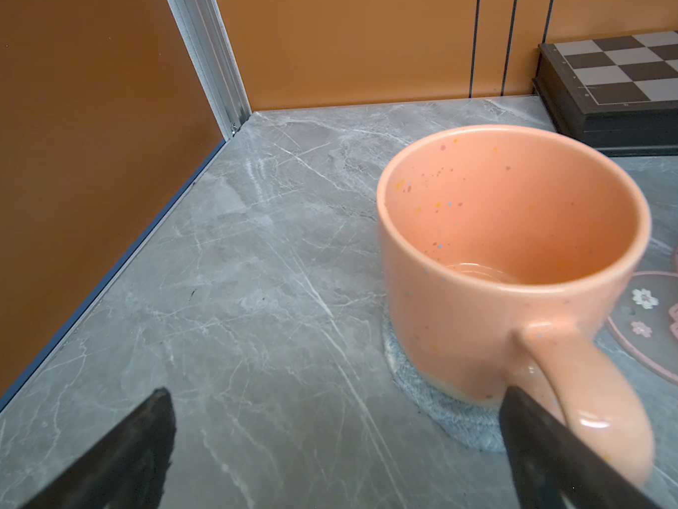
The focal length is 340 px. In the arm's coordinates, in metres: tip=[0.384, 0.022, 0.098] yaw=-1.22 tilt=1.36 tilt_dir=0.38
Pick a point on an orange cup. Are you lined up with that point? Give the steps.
Orange cup: pixel (508, 243)
Going straight down, the gripper lands at: (362, 500)
Offset right in the picture ≈ 0.091 m
Offset up in the picture ≈ 0.091 m
Picture right, in the arm's axes = (cos(yaw), sin(yaw)) = (cos(-1.22), sin(-1.22)) = (0.344, -0.939)
Picture up, in the arm's axes = (-sin(yaw), cos(yaw)) = (0.939, 0.344)
Move = offset right × picture right + offset up × picture up = 0.091 × (0.344, -0.939) + 0.091 × (0.939, 0.344) = (0.117, -0.054) m
Target = tip + move = (0.384, 0.022) + (0.117, -0.054) = (0.501, -0.032) m
Distance to move = √(0.117² + (-0.054)²) = 0.129 m
Lined up (within 0.02 m)? 0.129 ≥ 0.02, so no
